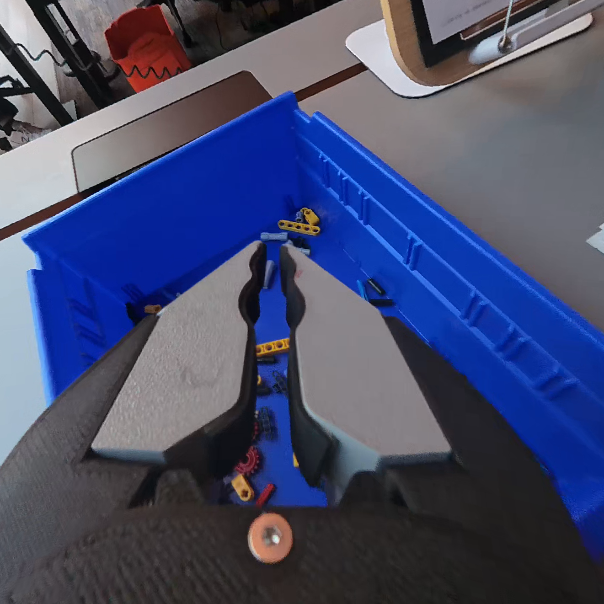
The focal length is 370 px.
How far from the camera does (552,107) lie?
0.35 metres

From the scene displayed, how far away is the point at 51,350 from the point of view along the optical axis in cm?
18.6

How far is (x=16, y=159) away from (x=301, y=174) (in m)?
0.42

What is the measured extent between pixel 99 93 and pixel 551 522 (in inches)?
84.29

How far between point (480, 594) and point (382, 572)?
12 mm

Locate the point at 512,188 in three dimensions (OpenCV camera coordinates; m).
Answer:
(0.172, -0.097, 0.316)

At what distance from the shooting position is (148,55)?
148.5 centimetres

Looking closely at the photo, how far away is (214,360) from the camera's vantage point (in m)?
0.08

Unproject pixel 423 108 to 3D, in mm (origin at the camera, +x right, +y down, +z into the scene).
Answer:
(122, -203, 379)

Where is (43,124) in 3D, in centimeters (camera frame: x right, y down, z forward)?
(-142.0, -97.8, 183.3)

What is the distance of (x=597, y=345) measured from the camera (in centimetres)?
15.3

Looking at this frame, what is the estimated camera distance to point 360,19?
0.48 meters

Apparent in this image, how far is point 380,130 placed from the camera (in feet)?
1.23

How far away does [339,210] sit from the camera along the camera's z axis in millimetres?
276

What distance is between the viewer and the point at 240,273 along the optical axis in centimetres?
11.0
